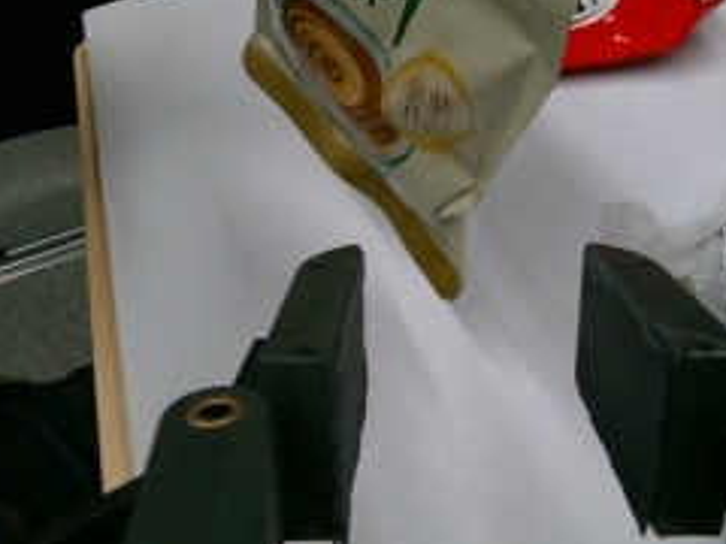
Input: How far is the spot at pixel (179, 19) from me, looking through this camera?
Output: 16.4 in
Input: I'd like to know the distance between the pouch located at (418, 25) and the spot at pixel (397, 330). If it isn't there, say 'absent'.
Output: 4.3 in
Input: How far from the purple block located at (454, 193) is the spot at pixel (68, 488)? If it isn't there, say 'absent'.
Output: absent
Input: How far from the camera would you say the spot at pixel (555, 482) is?
Output: 7.2 in
